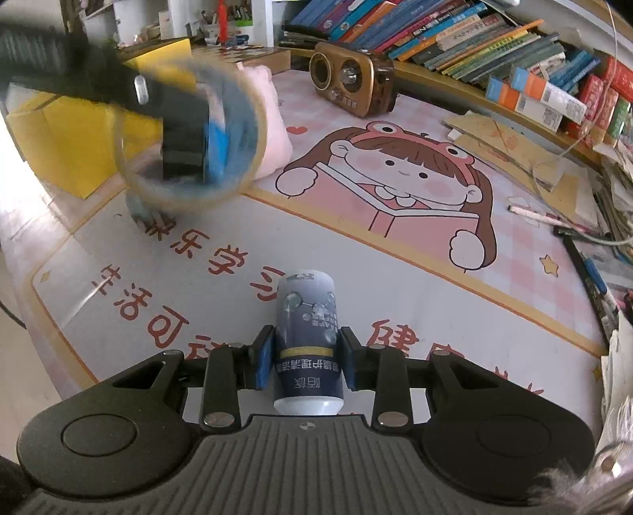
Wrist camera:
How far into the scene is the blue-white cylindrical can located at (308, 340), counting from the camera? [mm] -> 114
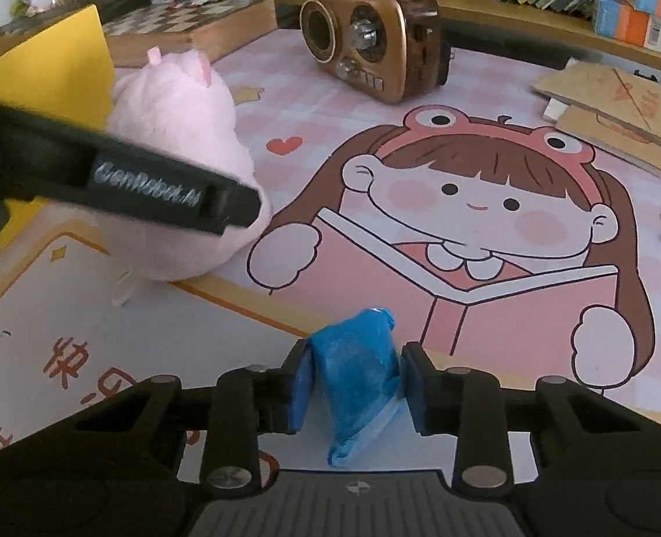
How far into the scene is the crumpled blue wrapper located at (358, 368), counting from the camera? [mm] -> 127
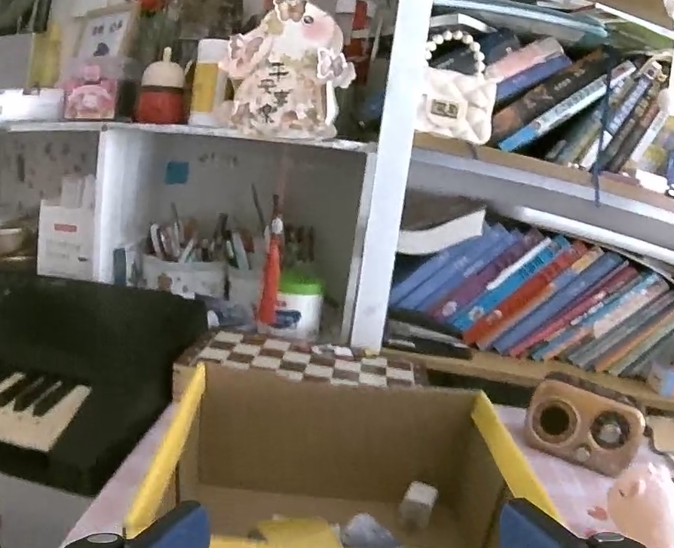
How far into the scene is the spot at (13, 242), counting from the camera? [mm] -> 879
